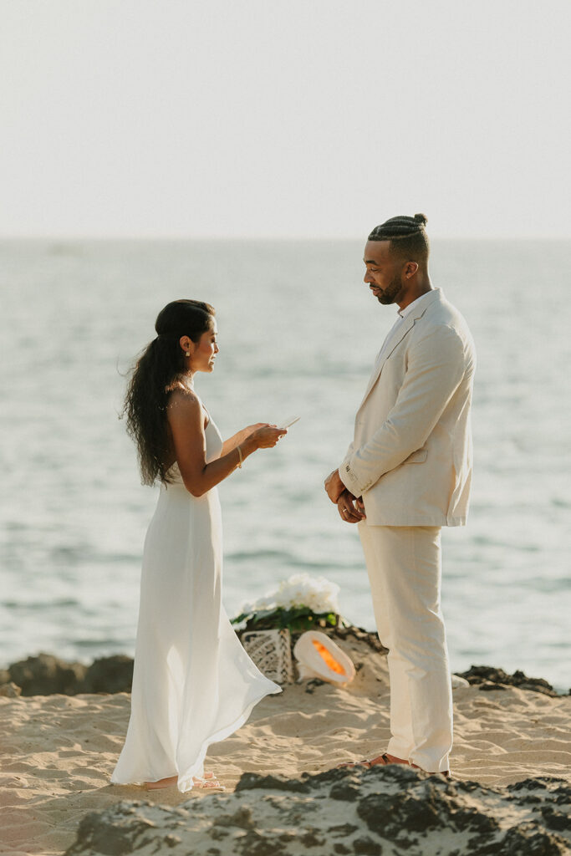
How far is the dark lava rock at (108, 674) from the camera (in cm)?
1525.7
